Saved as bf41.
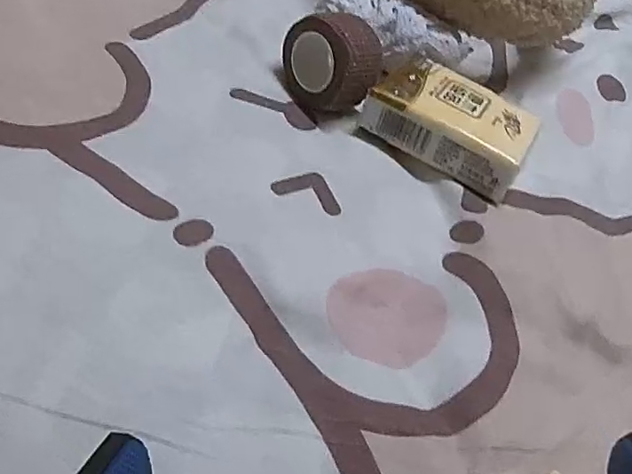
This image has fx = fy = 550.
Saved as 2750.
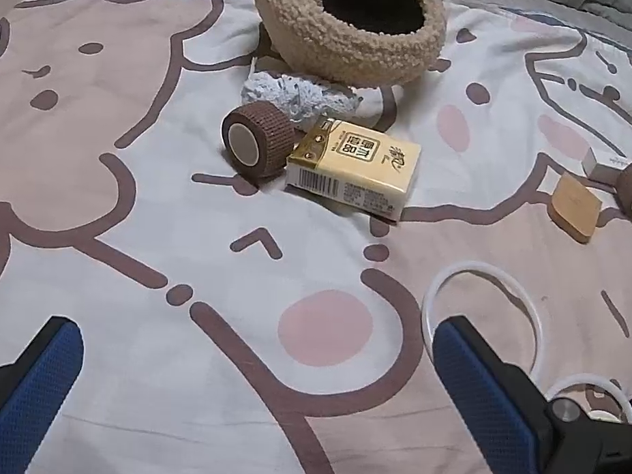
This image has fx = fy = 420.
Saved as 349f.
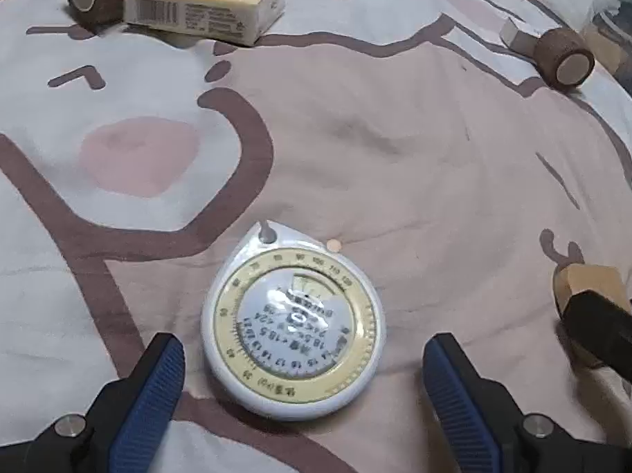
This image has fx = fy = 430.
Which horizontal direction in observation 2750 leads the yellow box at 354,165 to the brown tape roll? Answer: left
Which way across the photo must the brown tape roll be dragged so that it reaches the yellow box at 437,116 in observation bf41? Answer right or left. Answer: right
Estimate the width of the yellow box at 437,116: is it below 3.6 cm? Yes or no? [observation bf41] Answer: no
